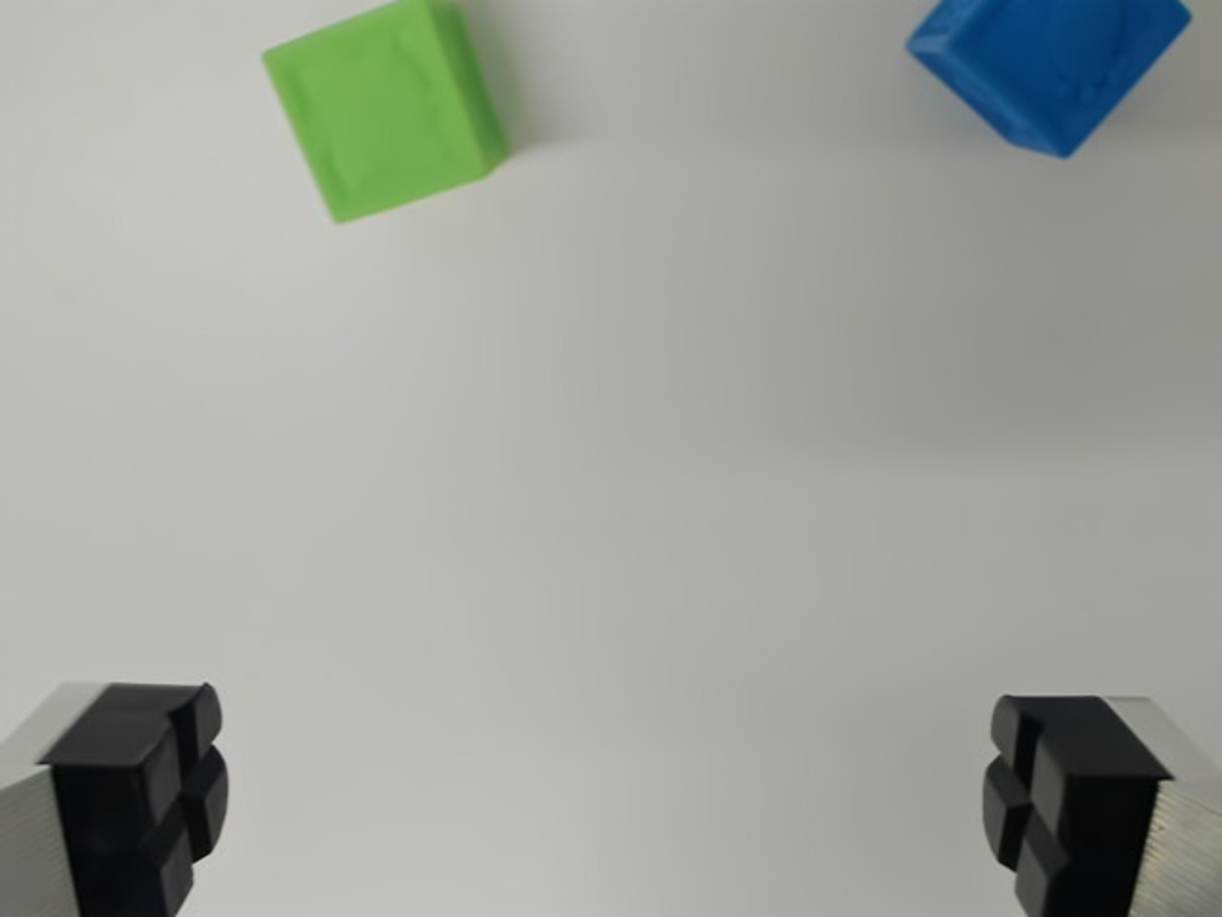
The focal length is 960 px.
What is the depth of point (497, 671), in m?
0.438
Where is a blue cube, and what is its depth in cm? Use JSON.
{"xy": [1045, 67], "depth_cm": 29.1}
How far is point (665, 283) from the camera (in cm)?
37.0
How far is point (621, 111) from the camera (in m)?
0.347
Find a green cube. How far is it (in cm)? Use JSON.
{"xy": [384, 96], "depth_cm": 29.6}
